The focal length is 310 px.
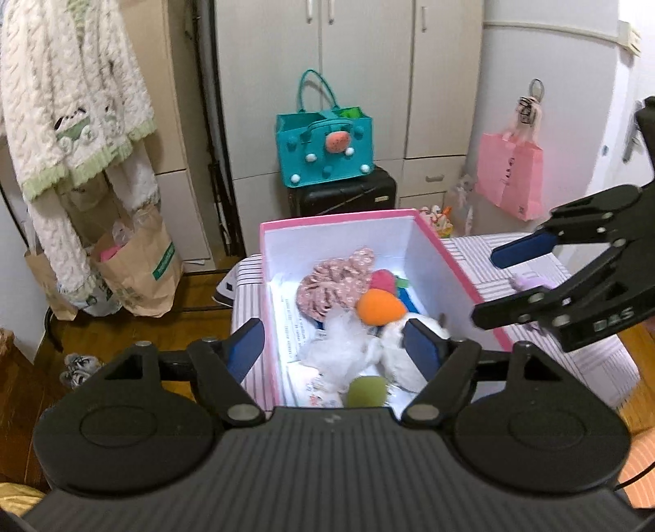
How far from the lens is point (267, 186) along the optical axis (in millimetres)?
1118

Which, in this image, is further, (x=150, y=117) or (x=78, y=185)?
(x=150, y=117)

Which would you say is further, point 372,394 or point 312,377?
point 312,377

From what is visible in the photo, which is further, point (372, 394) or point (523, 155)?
point (523, 155)

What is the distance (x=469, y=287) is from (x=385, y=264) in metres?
0.166

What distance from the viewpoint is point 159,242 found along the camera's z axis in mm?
996

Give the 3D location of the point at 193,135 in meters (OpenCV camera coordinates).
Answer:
(-0.560, -0.478, 1.096)

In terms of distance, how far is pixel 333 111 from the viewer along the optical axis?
3.154 feet

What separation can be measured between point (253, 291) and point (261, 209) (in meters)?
0.782

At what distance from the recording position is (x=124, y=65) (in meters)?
0.650

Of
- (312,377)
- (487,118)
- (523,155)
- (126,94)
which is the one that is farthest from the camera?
(487,118)

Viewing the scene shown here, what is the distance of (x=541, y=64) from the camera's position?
730 millimetres

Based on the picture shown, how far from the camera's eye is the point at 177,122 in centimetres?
96.1

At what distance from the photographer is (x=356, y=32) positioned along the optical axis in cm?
84.9

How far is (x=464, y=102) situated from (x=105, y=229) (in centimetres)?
159.6

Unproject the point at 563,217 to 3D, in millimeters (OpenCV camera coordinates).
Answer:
(181, -28, 186)

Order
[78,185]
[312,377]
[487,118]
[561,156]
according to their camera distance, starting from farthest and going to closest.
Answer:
[487,118] → [561,156] → [78,185] → [312,377]

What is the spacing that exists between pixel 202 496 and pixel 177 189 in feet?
4.198

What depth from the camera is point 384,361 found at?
0.958ft

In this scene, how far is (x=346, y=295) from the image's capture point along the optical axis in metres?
0.346

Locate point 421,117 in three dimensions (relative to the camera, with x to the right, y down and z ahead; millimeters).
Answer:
(368, -551, 1121)

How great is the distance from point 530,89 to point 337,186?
0.827 m

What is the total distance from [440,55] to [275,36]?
2.095ft
